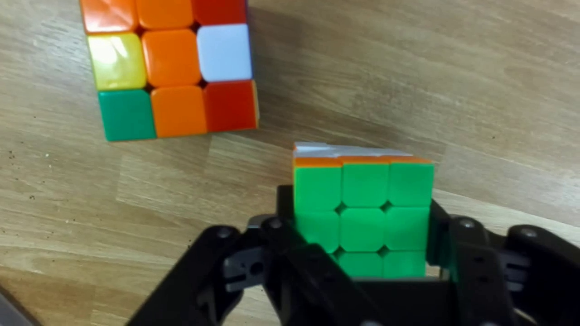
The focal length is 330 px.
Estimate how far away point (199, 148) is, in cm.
18.5
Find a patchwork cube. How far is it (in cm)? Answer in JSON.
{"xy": [170, 52], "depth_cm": 11.5}
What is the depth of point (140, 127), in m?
0.120
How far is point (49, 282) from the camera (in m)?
0.200
